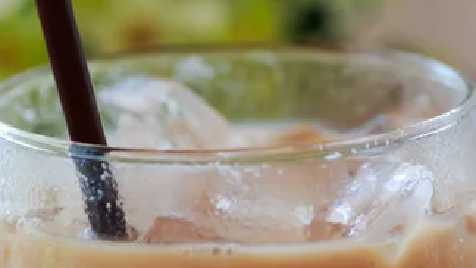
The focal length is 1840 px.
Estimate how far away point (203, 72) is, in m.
0.333
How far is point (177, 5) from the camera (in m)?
0.431
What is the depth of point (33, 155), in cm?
27.5
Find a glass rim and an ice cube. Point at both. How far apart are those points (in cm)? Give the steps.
Glass rim: at (250, 155), depth ≈ 26.1 cm
Ice cube: at (160, 117), depth ≈ 31.0 cm
Offset in the image plane ≈ 1.1 cm
Depth offset = 31.0 - 26.1 = 4.9 cm
Straight-line distance = √(offset in the image plane² + depth offset²) = √(1.1² + 4.9²) = 5.0 cm
